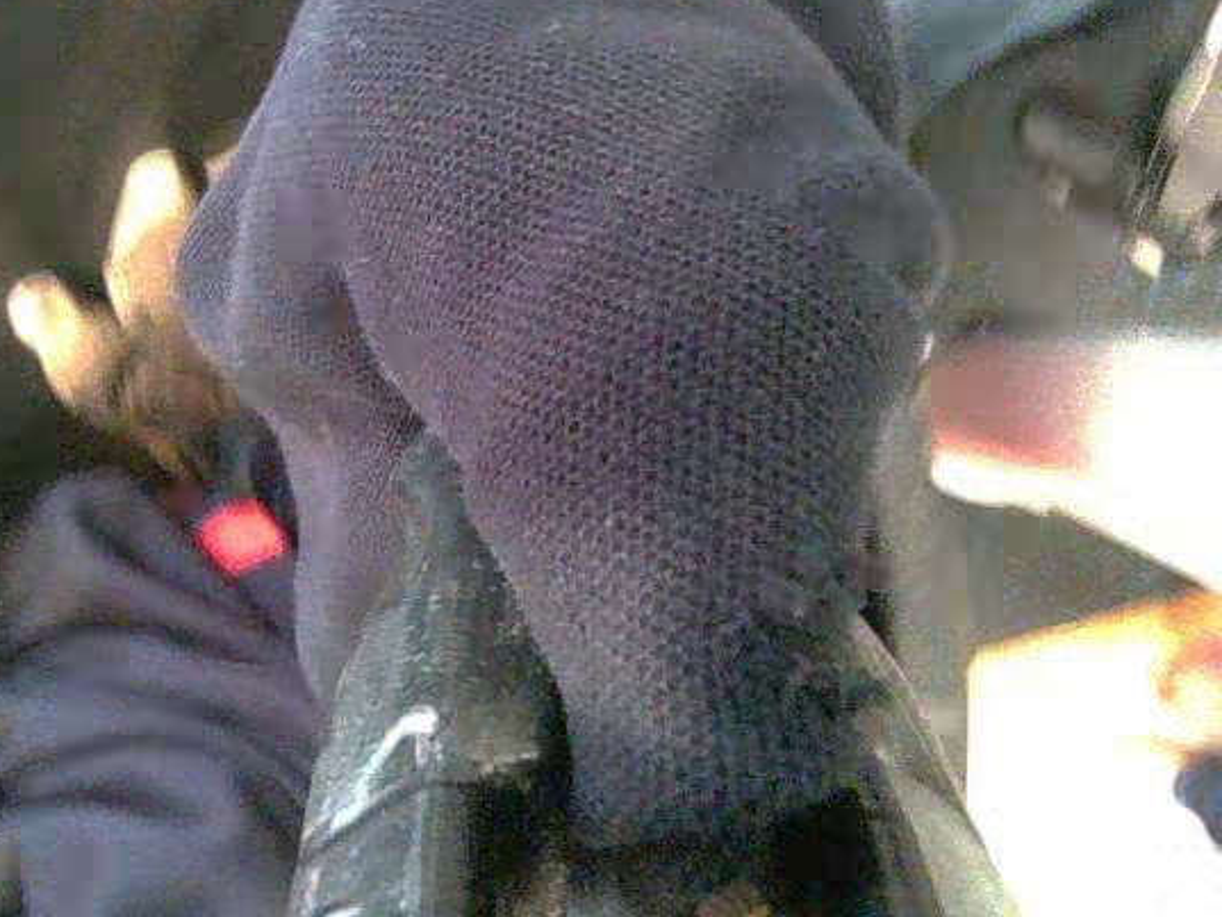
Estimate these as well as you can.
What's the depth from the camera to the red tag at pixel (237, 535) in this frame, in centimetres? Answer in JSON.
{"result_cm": 24.4}
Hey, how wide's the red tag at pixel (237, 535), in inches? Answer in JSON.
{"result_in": 0.8}
